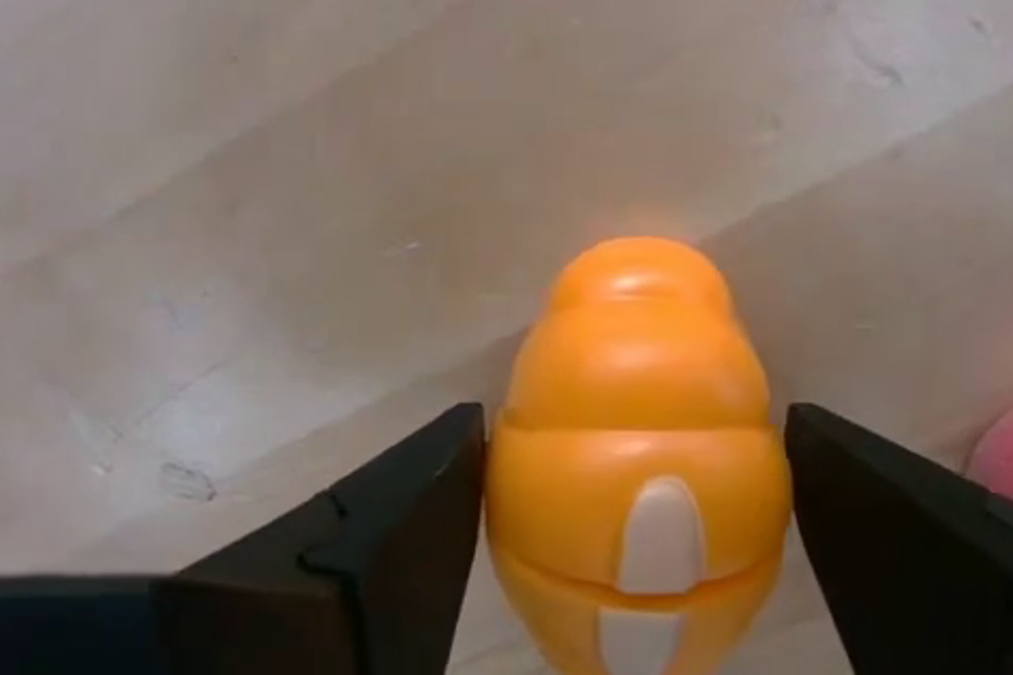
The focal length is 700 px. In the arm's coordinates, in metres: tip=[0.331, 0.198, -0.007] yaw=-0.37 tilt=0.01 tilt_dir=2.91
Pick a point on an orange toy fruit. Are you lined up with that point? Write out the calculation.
Orange toy fruit: pixel (639, 472)
Going straight down, the gripper lands at: (648, 440)
Offset right in the picture ≈ -0.003 m
Offset up in the picture ≈ 0.010 m (measured parallel to the ground, though from here the point appears below the landing spot)
Picture right, in the arm's axes = (cos(yaw), sin(yaw)) = (cos(-0.37), sin(-0.37)) = (0.932, -0.362)
Picture up, in the arm's axes = (-sin(yaw), cos(yaw)) = (0.362, 0.932)
Move = offset right * picture right + offset up * picture up = -0.003 * (0.932, -0.362) + 0.010 * (0.362, 0.932) = (0.001, 0.010) m
Target = tip + move = (0.331, 0.198) + (0.001, 0.010) = (0.332, 0.208) m
Distance to move = sqrt(0.001^2 + 0.010^2) = 0.010 m
Lined up (within 0.02 m)? 0.010 < 0.02, so yes
